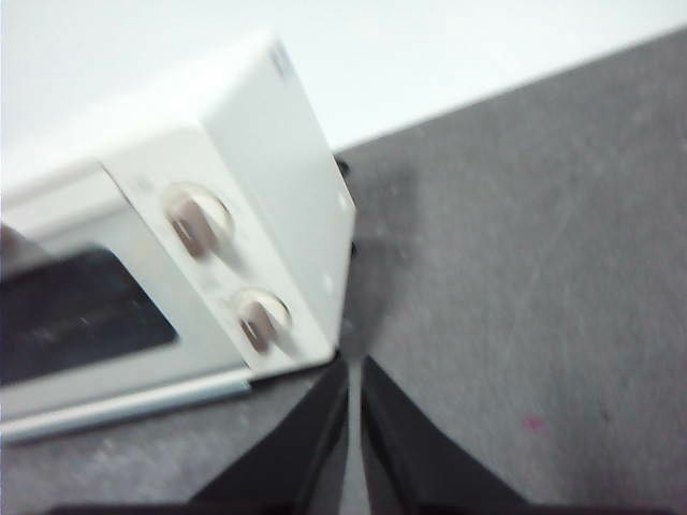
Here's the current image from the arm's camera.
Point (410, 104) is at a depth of 690 mm.
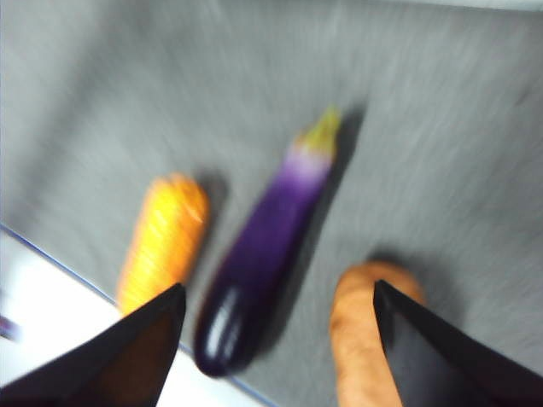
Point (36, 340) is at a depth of 390 mm.
